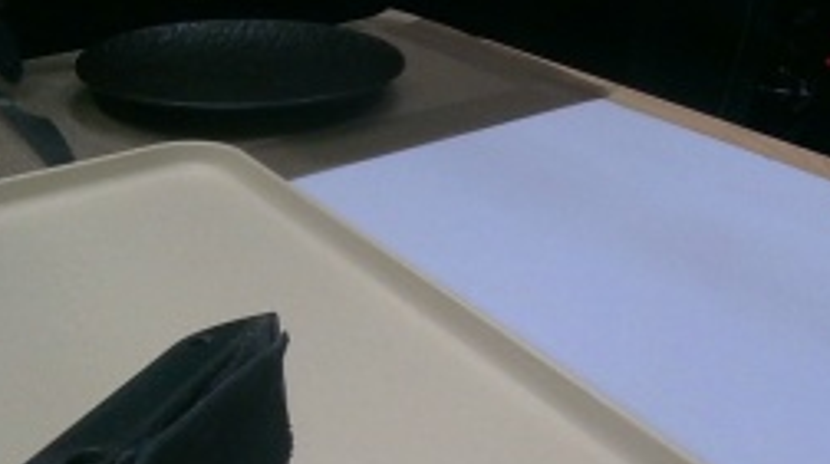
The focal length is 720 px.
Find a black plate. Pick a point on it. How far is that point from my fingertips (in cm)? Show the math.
Where the fingertips would meet: pixel (572, 353), depth ≈ 11.2 cm
Black plate: pixel (222, 67), depth ≈ 50.7 cm
Ahead = object depth - fingertip depth = 50.7 - 11.2 = 39.5 cm
Right of the fingertips ≈ -21.7 cm
Down from the fingertips ≈ -18.0 cm
Distance = √(ahead² + right² + down²) = √(39.5² + (-21.7)² + (-18.0)²) = 48.5 cm
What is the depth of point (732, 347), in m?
0.29
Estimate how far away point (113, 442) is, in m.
0.06
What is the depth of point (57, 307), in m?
0.27
